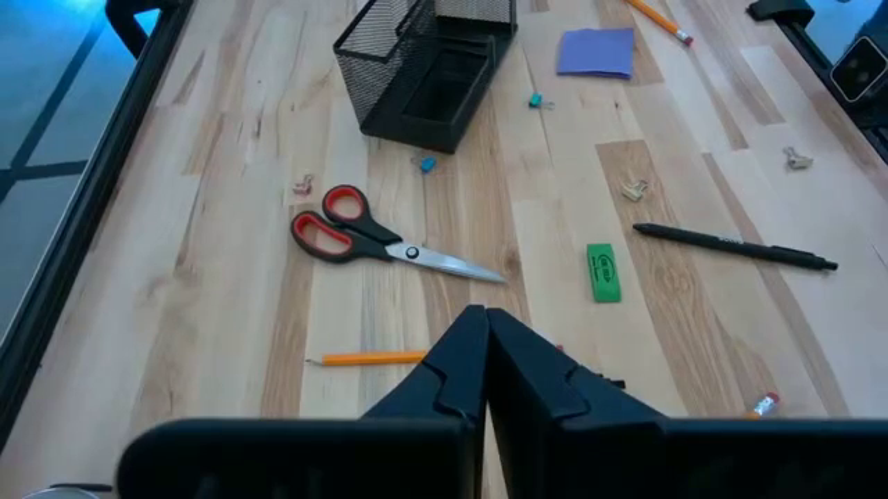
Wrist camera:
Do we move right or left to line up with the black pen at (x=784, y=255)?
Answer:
Hmm, right.
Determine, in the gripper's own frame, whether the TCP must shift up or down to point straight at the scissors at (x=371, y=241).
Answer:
In the gripper's frame, pointing straight at the scissors at (x=371, y=241) requires the gripper to move down.
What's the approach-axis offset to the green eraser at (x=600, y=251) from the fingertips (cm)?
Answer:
About 24.3 cm, forward only.
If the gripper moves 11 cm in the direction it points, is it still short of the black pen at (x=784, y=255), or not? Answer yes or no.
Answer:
yes
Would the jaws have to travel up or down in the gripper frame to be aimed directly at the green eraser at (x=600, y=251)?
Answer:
The gripper should go down.
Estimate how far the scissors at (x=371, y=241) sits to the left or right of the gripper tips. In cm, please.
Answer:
Looks like 7.6 cm to the left.
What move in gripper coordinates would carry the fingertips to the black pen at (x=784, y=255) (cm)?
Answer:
It's 24.8 cm to the right, 6.3 cm down and 22.4 cm forward.
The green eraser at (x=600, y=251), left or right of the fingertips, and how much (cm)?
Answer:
Approximately 11.2 cm to the right.
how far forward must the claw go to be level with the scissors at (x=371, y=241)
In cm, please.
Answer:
I'd say 27.1 cm.
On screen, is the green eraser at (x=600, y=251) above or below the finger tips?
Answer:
In the 2D image, the green eraser at (x=600, y=251) is above the finger tips.
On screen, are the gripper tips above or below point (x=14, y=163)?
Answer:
The gripper tips appear below point (x=14, y=163) in the photo.
